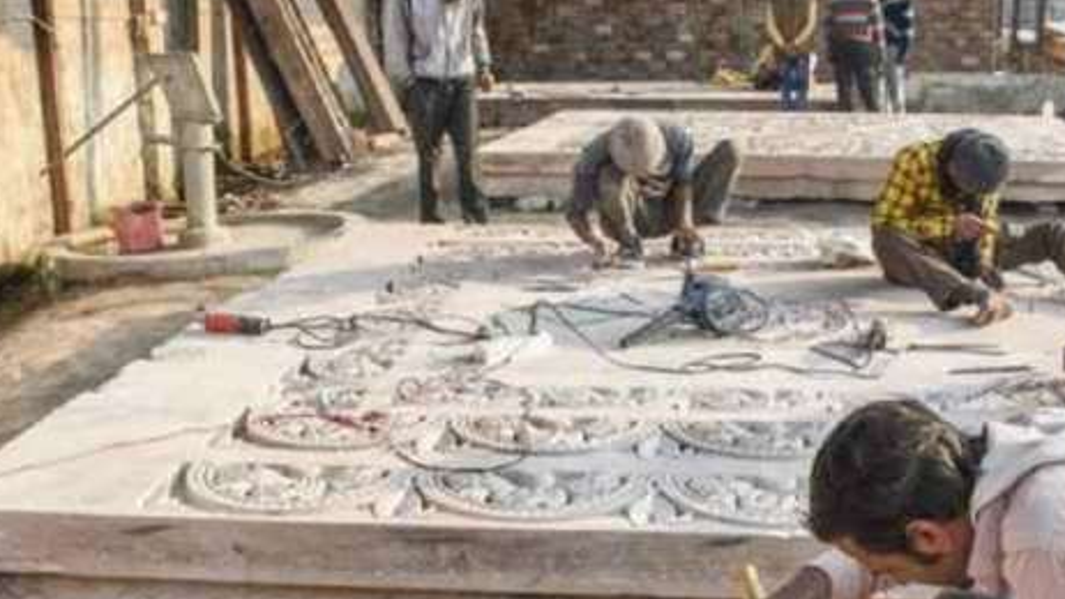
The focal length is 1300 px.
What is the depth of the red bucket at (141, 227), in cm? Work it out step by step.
Opposite edges: (112, 228), (163, 228)
Actual size ~ 26.7 cm
Size in the image = 163 - 112 = 51 px
Depth = focal length * actual size / size in the image = 1300 * 26.7 / 51 = 680.6 cm
